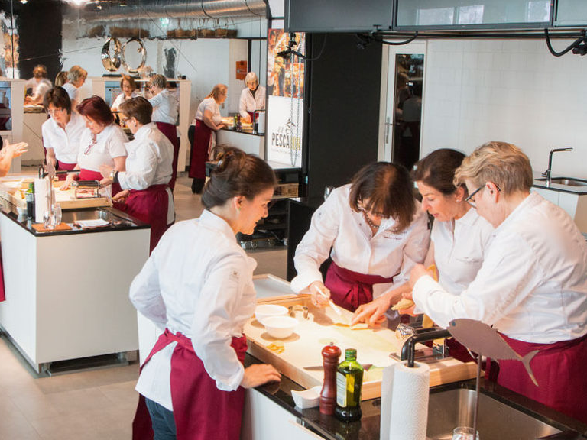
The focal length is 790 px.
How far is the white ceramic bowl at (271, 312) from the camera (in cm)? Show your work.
Opposite edges: (254, 317), (287, 308)
Real size ≈ 13.0 cm
Size in pixels = √((287 − 254)² + (317 − 308)²) = 34 px
Depth = focal length × real size / size in pixels = 790 × 13.0 / 34 = 302.1 cm
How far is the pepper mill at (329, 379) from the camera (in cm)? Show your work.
Opposite edges: (331, 342), (328, 415)
Real size ≈ 20.8 cm
Size in pixels = √((331 − 328)² + (415 − 342)²) = 73 px
Depth = focal length × real size / size in pixels = 790 × 20.8 / 73 = 225.1 cm
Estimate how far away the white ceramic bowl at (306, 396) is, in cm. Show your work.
Opposite edges: (290, 394), (321, 388)
Real size ≈ 9.3 cm
Size in pixels = √((321 − 290)² + (394 − 388)²) = 32 px
Depth = focal length × real size / size in pixels = 790 × 9.3 / 32 = 229.6 cm
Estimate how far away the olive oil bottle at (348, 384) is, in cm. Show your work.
Opposite edges: (352, 348), (346, 421)
Real size ≈ 20.6 cm
Size in pixels = √((352 − 346)² + (421 − 348)²) = 73 px
Depth = focal length × real size / size in pixels = 790 × 20.6 / 73 = 222.9 cm
